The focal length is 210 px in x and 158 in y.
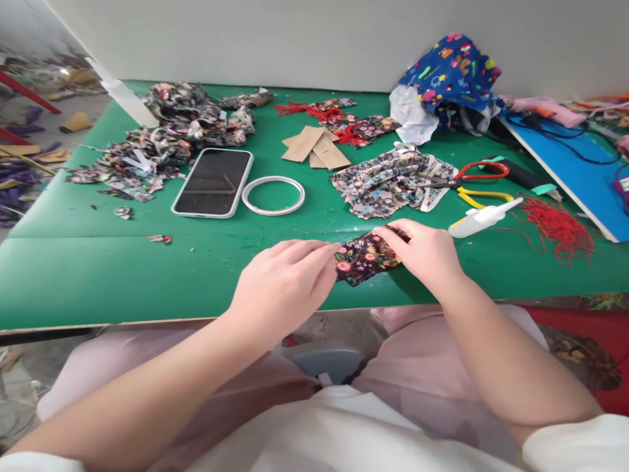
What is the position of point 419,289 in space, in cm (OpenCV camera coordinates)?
(12.7, 8.5, 23.2)

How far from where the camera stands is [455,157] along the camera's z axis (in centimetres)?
35.2

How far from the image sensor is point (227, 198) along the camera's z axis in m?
0.295

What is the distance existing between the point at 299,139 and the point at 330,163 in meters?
0.084

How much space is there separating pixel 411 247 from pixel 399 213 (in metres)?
0.102

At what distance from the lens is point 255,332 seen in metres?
0.155

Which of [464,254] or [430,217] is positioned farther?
[430,217]

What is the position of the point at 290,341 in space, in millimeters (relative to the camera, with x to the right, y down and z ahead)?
(-94, 562, 845)

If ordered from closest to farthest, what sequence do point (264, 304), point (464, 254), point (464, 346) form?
point (264, 304)
point (464, 346)
point (464, 254)

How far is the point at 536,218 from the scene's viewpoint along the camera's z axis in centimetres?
28.3

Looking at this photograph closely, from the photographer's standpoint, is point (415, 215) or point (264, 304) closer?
point (264, 304)

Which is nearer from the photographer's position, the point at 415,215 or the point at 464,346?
the point at 464,346

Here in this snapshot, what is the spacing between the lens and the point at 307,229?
0.283 metres

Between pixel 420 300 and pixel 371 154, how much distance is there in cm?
32.0

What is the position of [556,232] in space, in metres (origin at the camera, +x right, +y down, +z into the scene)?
(0.369, -0.007, 0.268)

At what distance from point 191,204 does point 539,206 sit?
1.735 ft

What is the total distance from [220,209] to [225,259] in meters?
0.087

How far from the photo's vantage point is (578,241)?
26.2 centimetres

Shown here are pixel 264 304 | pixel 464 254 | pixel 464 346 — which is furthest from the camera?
pixel 464 254

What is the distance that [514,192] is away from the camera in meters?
0.314

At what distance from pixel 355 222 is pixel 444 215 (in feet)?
0.469

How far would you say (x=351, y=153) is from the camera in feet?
1.157

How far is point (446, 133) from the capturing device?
1.265 ft
